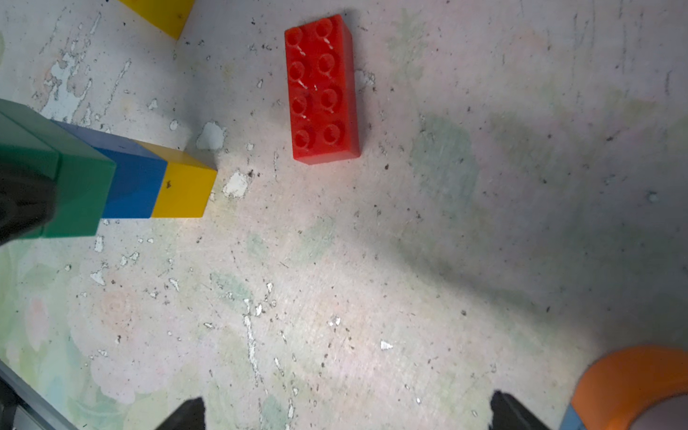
1. distance from point (274, 59) to point (185, 145)? Measure in cm.
About 8.1 cm
2. Please determine how far apart point (667, 44) and point (487, 214) are. Measure in cm.
About 9.4 cm
3. At what distance from the camera does point (185, 145) appear? Measure in cm.
About 21.5 cm
4. Judging from the image, how far is point (102, 17) from point (222, 54)? Measure in cm.
About 11.4 cm
